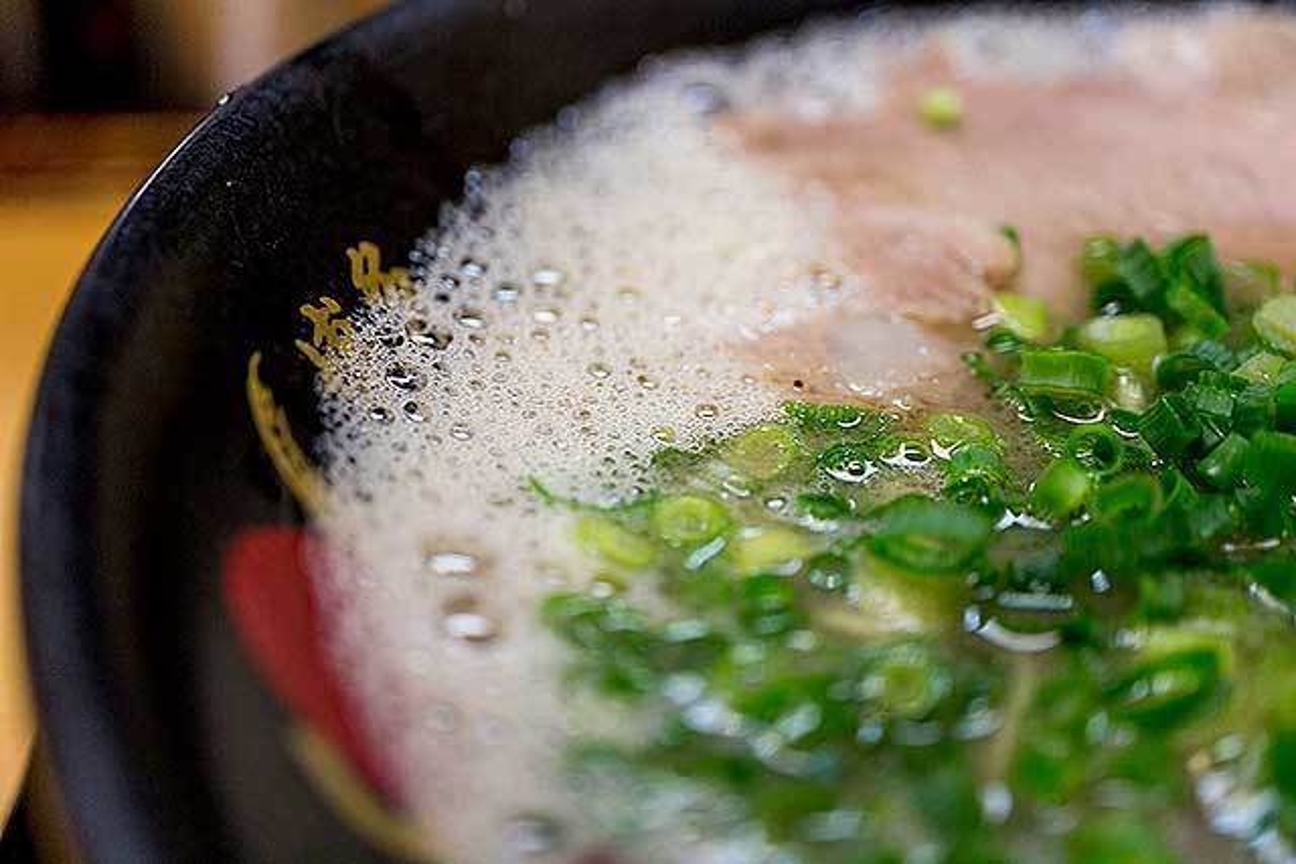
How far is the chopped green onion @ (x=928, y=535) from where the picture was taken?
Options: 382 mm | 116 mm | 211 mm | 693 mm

211 mm

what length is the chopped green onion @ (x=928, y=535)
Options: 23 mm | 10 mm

10 mm

